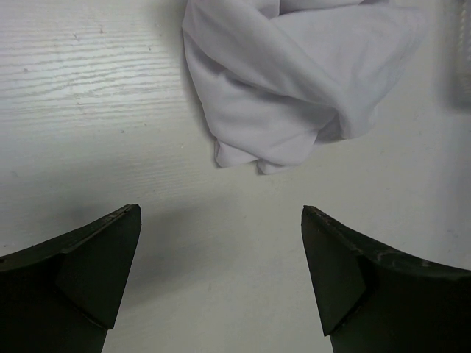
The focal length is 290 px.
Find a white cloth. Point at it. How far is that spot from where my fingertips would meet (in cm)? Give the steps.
Where the fingertips would meet: at (219, 211), depth ≈ 14.9 cm
White cloth: at (291, 75), depth ≈ 19.1 cm
Ahead = object depth − fingertip depth = 19.1 − 14.9 = 4.2 cm
Right of the fingertips ≈ 4.6 cm
Down from the fingertips ≈ -8.6 cm
Distance = √(ahead² + right² + down²) = √(4.2² + 4.6² + (-8.6)²) = 10.6 cm
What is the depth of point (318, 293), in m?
0.12
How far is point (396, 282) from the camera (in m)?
0.06
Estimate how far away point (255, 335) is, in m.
0.32
